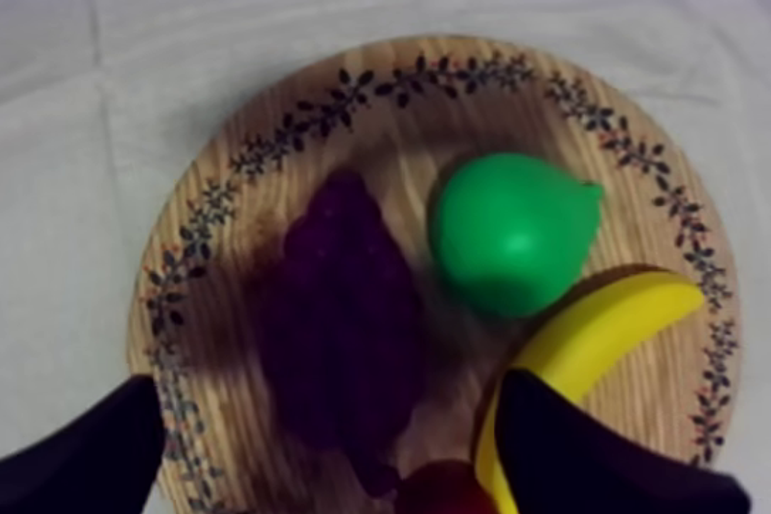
Suppose the camera faces due south. Is the pear at (x=513, y=234) on the east or west side of the grapes at (x=341, y=313)? west
If y counts upward from the bottom of the image, does max(y of the red fruit at (x=446, y=497), y of the grapes at (x=341, y=313)) equal the y of the red fruit at (x=446, y=497)? no
After a top-bottom mirror of this image, would the pear at (x=513, y=234) sit in the right or left half? right
